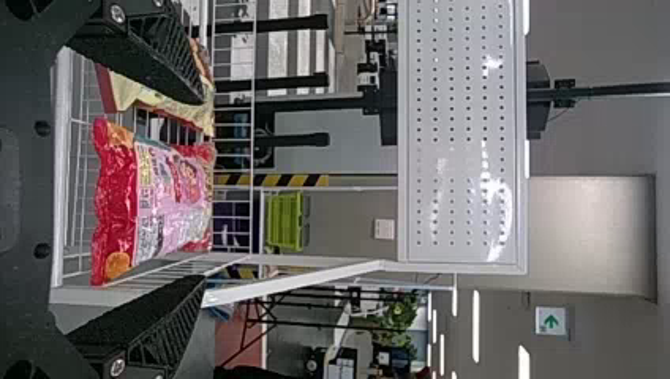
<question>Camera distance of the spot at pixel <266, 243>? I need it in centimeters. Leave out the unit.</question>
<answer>200.5</answer>
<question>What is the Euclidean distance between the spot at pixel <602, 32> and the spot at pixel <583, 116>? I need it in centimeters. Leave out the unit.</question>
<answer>60.6</answer>
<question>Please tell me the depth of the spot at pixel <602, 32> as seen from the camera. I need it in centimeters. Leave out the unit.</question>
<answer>250.1</answer>
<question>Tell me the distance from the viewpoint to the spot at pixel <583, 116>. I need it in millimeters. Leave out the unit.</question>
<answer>2682</answer>
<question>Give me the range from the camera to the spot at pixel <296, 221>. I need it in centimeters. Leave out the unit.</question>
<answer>196.9</answer>
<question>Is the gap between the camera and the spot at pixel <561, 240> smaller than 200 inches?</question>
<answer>yep</answer>
